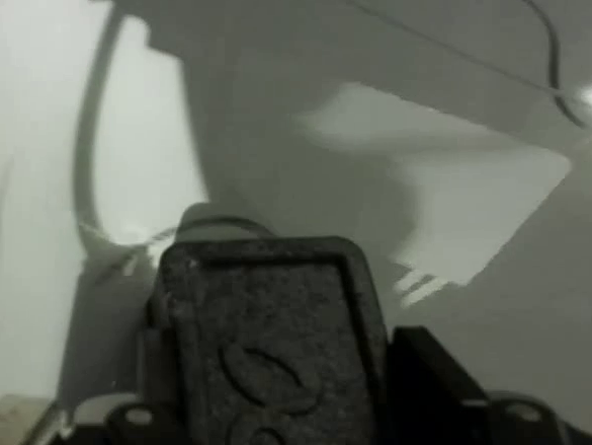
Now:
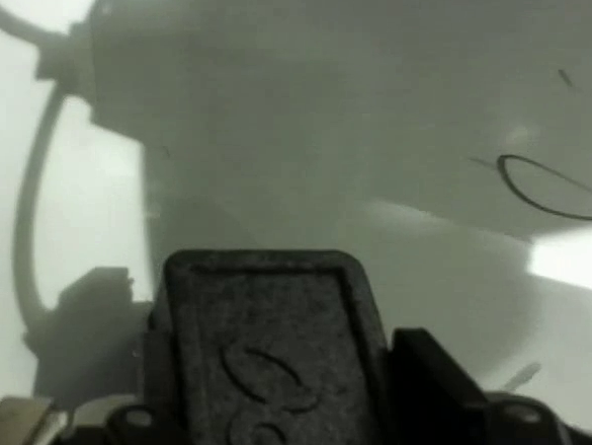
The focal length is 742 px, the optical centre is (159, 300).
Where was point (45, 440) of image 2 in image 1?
on the gripper
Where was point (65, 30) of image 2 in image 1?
out of view
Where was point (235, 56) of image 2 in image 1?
out of view
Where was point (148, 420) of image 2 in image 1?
on the gripper
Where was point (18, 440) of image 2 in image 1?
on the gripper
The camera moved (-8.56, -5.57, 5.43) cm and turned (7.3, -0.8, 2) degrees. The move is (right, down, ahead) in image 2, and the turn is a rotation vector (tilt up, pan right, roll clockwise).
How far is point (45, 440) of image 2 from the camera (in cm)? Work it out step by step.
In image 1: it moves with the camera, so can't triangulate
Estimated depth ≈ 11.4 cm
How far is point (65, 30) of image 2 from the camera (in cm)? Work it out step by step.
In image 1: out of view, so can't triangulate
Estimated depth ≈ 25.9 cm
